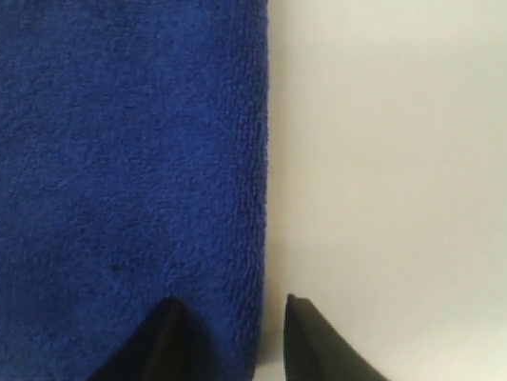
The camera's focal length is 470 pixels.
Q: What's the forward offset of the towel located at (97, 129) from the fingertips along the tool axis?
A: Looks like 1 in.
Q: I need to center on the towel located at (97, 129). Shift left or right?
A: For the towel located at (97, 129), it's left.
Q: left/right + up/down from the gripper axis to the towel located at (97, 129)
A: Move the gripper 1 in to the left and 2 in up.
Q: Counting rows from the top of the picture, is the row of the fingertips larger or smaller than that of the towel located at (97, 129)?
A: The row number is larger for the fingertips.
